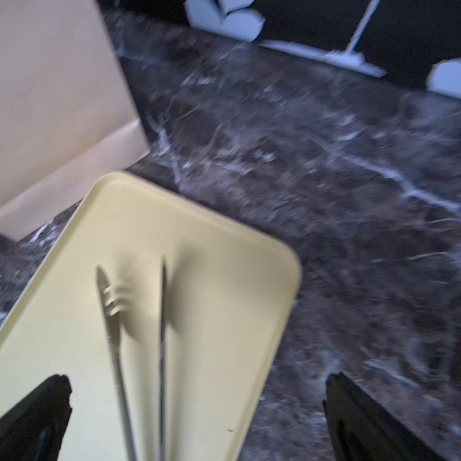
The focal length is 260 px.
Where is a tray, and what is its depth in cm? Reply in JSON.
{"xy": [234, 271], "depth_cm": 29.1}
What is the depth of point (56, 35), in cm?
19.6
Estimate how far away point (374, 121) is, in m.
0.341
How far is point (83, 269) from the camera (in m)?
0.305
